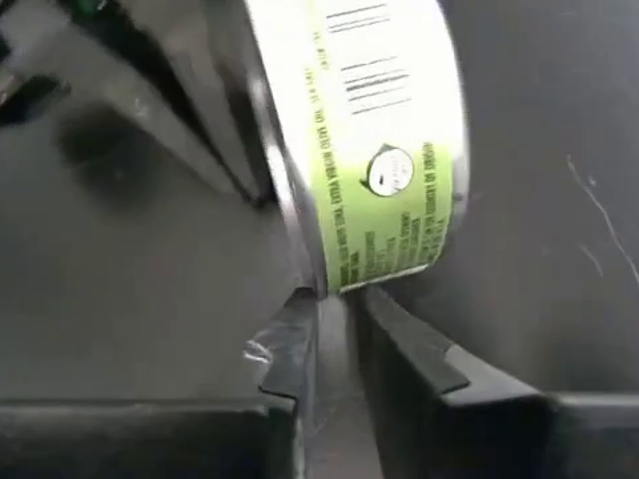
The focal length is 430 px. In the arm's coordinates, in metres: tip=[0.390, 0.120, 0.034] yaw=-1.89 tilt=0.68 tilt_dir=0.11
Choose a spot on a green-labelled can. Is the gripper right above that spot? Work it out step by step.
Green-labelled can: pixel (353, 81)
Where the gripper would land: (345, 310)
Gap right in the image ≈ 0.013 m
Gap up in the image ≈ 0.031 m
Image right, in the arm's axes = (cos(yaw), sin(yaw)) = (cos(-1.89), sin(-1.89)) = (-0.314, -0.949)
Image up, in the arm's axes = (-sin(yaw), cos(yaw)) = (0.949, -0.314)
Move = gap right × image right + gap up × image up = 0.013 × (-0.314, -0.949) + 0.031 × (0.949, -0.314) = (0.025, -0.022) m
Target = tip + move = (0.390, 0.120) + (0.025, -0.022) = (0.415, 0.098) m
Length of the move = √(0.025² + (-0.022)²) = 0.033 m
Lined up (within 0.02 m)? 0.033 ≥ 0.02, so no
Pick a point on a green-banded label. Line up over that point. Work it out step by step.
Green-banded label: pixel (377, 99)
Where the gripper would land: (345, 310)
Gap right in the image ≈ 0.017 m
Gap up in the image ≈ 0.029 m
Image right, in the arm's axes = (cos(yaw), sin(yaw)) = (cos(-1.89), sin(-1.89)) = (-0.314, -0.949)
Image up, in the arm's axes = (-sin(yaw), cos(yaw)) = (0.949, -0.314)
Move = gap right × image right + gap up × image up = 0.017 × (-0.314, -0.949) + 0.029 × (0.949, -0.314) = (0.022, -0.025) m
Target = tip + move = (0.390, 0.120) + (0.022, -0.025) = (0.412, 0.095) m
Length of the move = √(0.022² + (-0.025)²) = 0.033 m
Lined up to begin with (within 0.02 m)? 0.033 ≥ 0.02, so no
